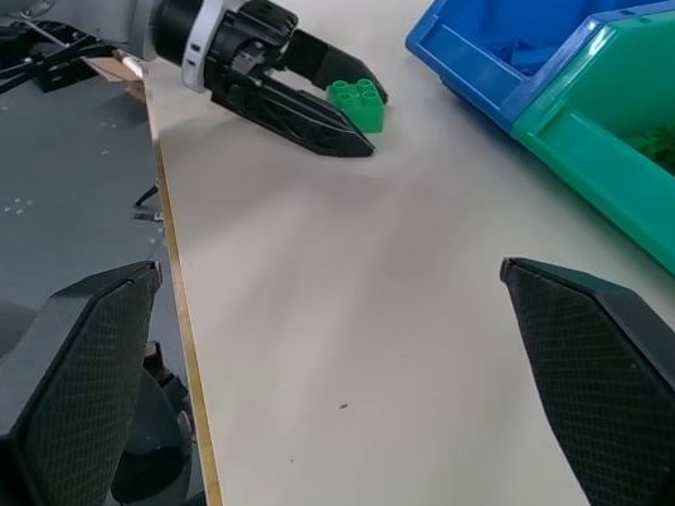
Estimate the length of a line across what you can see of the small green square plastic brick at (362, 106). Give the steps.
Physical size ≈ 2.8 cm
Endpoints: (336, 106), (383, 106)
Size in the image = 383 - 336 = 47 px
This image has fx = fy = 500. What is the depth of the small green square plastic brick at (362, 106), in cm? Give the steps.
Depth = focal length * physical size / size in the image = 500 * 2.8 / 47 = 29.8 cm
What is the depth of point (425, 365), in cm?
19.7
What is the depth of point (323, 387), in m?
0.19
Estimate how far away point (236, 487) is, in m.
0.17
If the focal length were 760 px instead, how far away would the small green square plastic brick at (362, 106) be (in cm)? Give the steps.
Depth = focal length * physical size / size in the image = 760 * 2.8 / 47 = 45.3 cm
